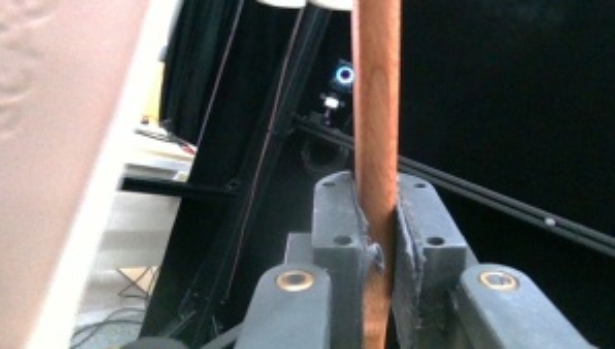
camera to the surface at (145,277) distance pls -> It's 196.0 cm away.
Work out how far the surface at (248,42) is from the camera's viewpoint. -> 126.4 cm from the camera.
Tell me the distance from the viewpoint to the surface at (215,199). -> Somewhere near 135.9 cm.
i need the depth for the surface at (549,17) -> About 106.1 cm from the camera.
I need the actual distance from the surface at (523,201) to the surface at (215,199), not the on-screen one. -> It's about 85.5 cm.
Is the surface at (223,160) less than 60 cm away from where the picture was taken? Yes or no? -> No.
